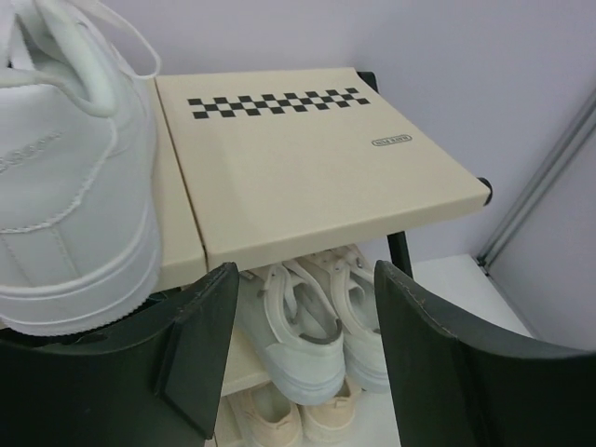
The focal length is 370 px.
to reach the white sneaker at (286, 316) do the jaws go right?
No.
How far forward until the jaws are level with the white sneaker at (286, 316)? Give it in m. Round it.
0.07 metres along the approach axis.
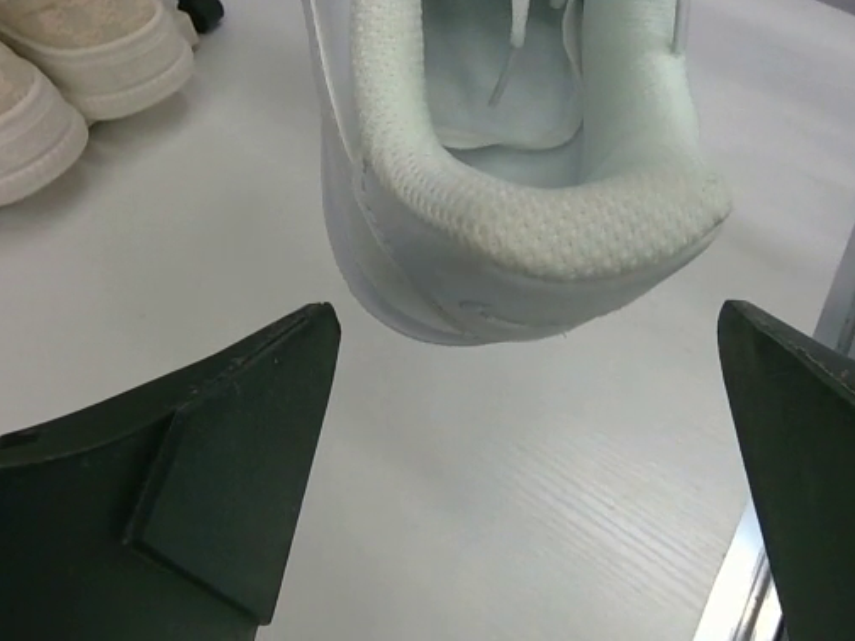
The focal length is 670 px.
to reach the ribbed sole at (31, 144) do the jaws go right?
No.
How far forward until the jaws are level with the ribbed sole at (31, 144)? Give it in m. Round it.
0.17 metres along the approach axis.
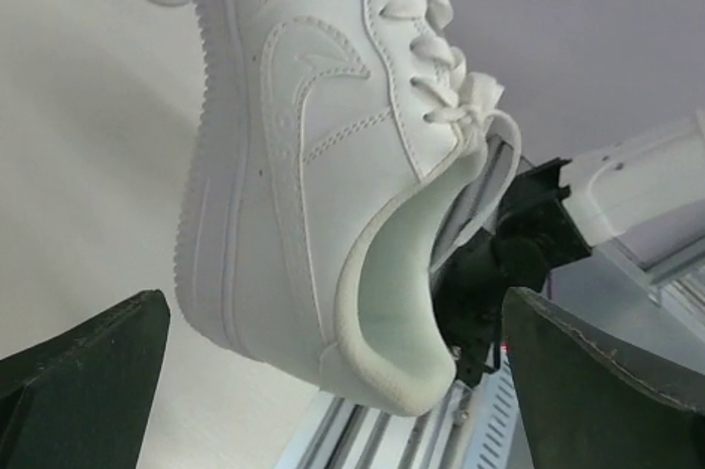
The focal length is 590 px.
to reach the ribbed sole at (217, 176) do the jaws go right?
No.
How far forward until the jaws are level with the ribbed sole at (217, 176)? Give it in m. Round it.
0.08 metres along the approach axis.
